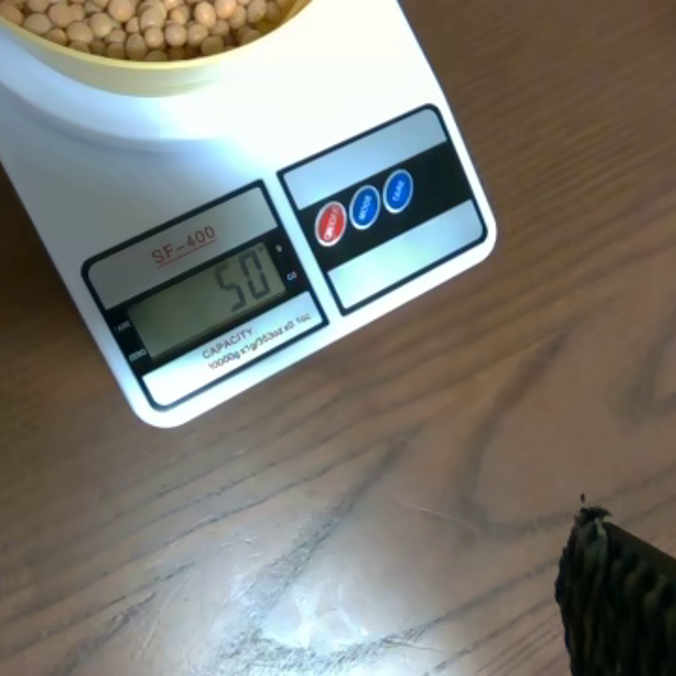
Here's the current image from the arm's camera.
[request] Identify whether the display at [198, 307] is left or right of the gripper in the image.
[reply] Left, that's it.
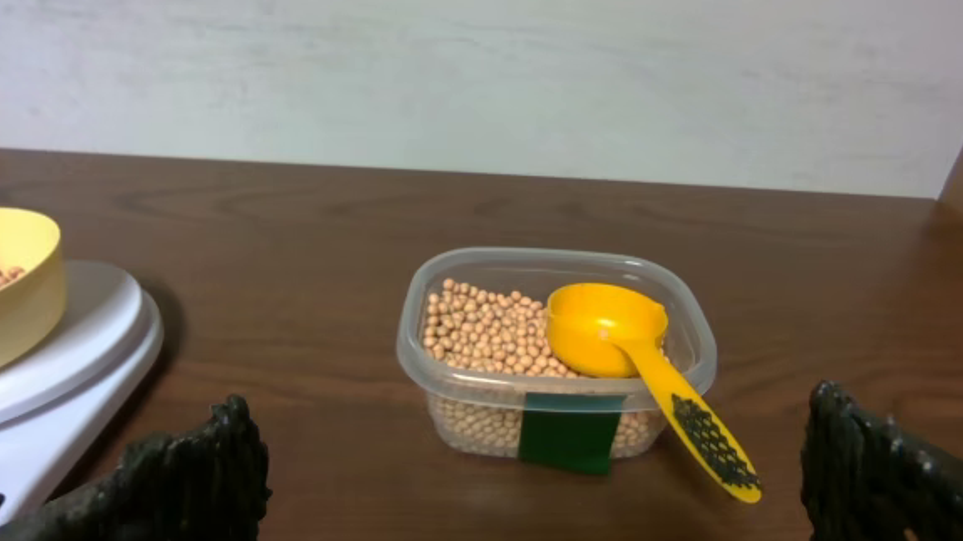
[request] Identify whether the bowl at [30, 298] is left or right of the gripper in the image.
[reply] Left, that's it.
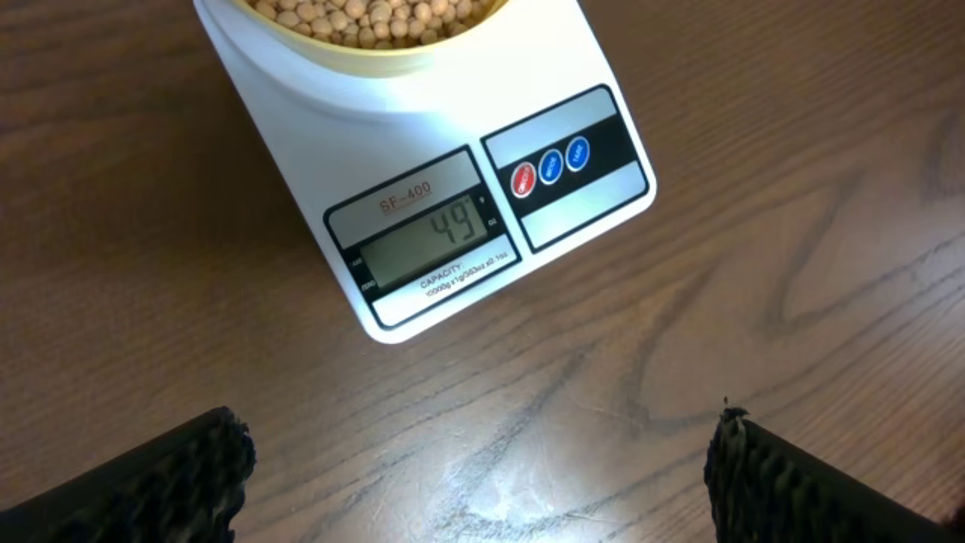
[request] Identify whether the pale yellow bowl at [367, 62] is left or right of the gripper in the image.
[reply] Left, that's it.
